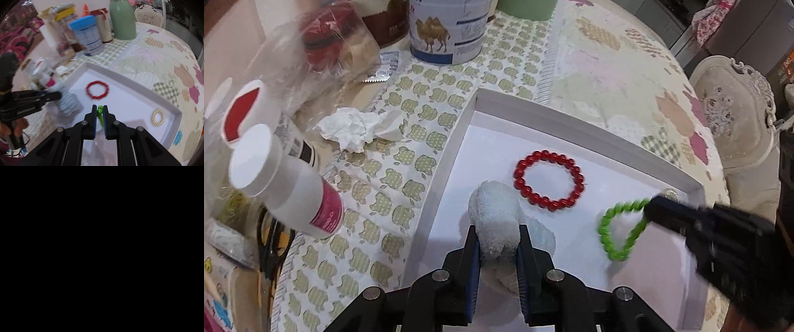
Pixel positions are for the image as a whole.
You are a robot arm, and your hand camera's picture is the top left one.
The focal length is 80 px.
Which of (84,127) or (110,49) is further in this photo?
(110,49)

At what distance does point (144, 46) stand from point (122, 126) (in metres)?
0.360

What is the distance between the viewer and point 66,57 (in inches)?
13.04

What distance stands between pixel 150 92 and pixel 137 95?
1.44 inches

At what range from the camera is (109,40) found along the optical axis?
34.6 cm

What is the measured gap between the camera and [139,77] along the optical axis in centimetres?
21.1

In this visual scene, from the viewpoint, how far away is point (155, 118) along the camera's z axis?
139 mm

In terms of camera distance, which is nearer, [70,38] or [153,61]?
[153,61]

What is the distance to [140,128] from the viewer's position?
0.063m

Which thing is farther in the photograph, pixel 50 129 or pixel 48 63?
pixel 48 63

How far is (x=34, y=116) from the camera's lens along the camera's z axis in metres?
0.245

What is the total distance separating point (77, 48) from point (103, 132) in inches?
15.63

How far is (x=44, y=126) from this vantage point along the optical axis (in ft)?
0.688

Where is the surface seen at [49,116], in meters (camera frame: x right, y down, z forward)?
(-0.178, 0.104, 0.227)

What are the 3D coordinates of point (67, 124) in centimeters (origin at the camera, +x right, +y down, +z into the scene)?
(-9.1, 10.8, 19.6)

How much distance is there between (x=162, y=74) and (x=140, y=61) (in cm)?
9.2

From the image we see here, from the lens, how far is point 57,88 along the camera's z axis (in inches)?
6.58
